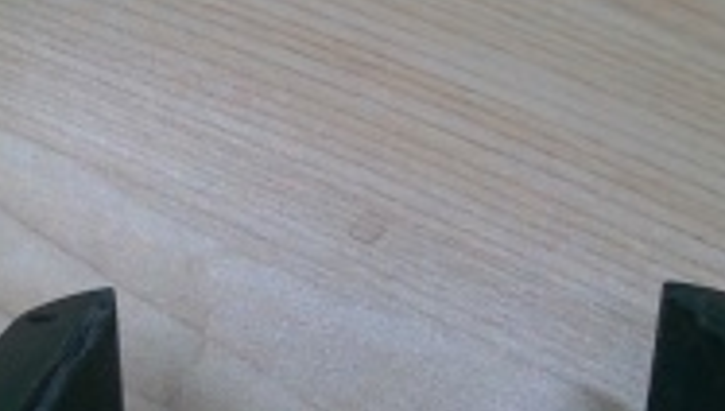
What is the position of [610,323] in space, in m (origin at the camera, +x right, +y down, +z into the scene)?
(0.034, 0.016, 0.116)

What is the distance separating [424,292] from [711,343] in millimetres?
45

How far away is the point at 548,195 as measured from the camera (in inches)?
5.05

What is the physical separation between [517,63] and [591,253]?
1.49 inches

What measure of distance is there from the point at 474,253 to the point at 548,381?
21 millimetres

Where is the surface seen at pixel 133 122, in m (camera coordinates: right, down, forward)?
(-0.036, -0.013, 0.134)

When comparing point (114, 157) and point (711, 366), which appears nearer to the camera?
point (711, 366)

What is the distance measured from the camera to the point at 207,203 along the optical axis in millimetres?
125

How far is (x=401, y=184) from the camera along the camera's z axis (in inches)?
5.06

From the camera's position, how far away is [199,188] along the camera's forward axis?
4.98 inches

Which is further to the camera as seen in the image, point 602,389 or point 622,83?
point 622,83

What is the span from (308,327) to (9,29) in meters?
0.078

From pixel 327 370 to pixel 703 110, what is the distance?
0.075 metres

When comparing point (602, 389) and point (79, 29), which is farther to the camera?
point (79, 29)

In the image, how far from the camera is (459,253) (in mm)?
121

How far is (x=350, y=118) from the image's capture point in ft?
0.445

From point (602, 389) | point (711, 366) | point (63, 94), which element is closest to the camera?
point (711, 366)

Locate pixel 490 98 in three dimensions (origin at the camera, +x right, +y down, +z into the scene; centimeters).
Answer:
(2.0, -1.7, 13.9)

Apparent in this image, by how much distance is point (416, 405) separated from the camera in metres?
0.108

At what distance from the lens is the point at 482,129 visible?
5.32 inches

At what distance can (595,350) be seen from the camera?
0.372ft

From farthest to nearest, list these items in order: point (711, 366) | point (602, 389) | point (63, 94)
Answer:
point (63, 94) > point (602, 389) > point (711, 366)
